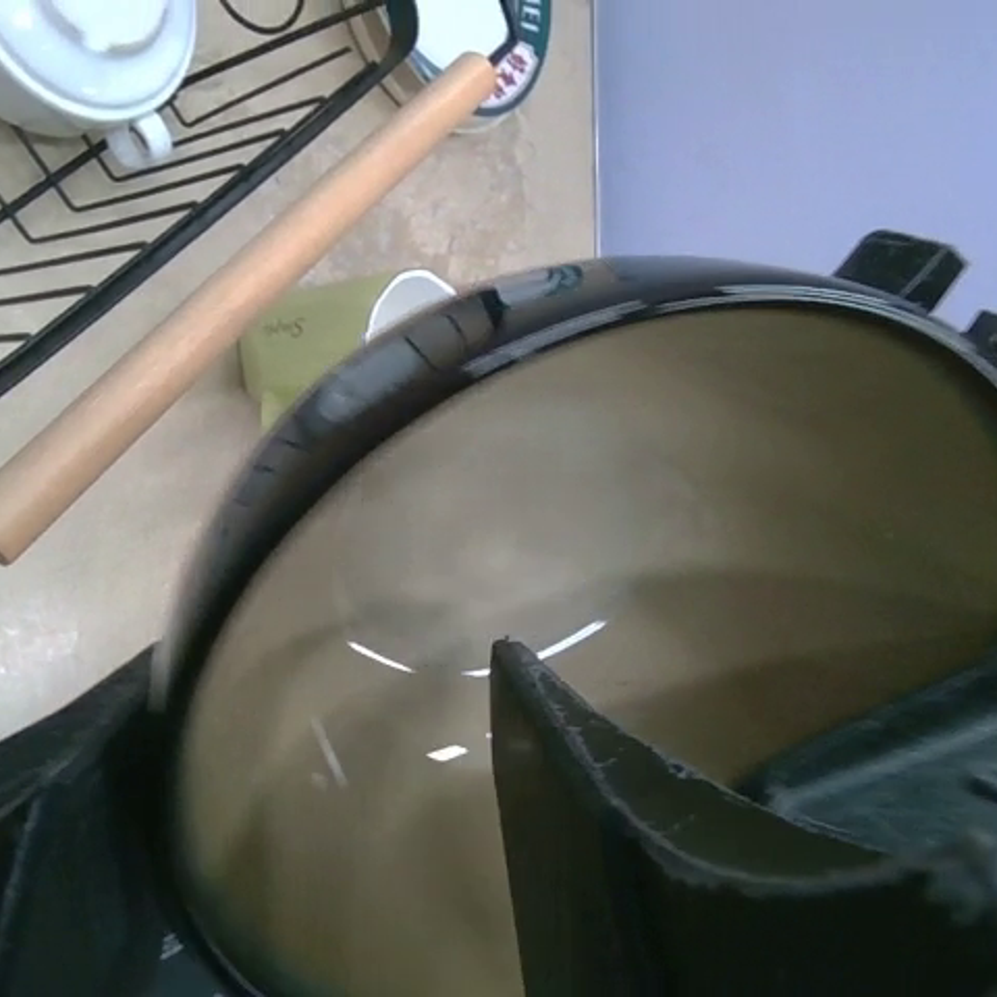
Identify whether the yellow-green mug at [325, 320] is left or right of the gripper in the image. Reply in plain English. In this image, the yellow-green mug at [325, 320] sits on the gripper's left.
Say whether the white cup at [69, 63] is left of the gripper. yes
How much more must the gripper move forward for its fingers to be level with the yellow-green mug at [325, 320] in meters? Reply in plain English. The approach-axis offset between the TCP and the yellow-green mug at [325, 320] is 0.283m.
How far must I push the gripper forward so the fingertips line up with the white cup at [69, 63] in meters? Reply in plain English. Along the tool axis, the white cup at [69, 63] sits beyond the tool tip by 0.274m.
